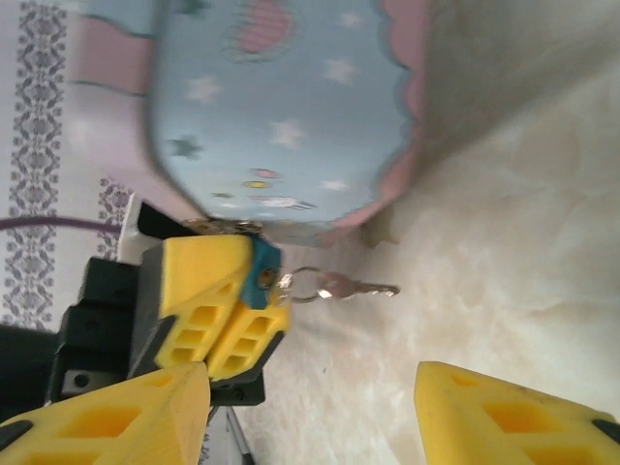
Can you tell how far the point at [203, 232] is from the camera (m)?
0.160 m.

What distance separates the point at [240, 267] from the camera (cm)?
14.1 cm.

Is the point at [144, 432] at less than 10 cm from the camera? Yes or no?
yes

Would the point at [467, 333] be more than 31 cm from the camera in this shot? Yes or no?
no

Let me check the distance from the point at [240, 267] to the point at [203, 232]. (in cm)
Somewhere around 3.0 cm.

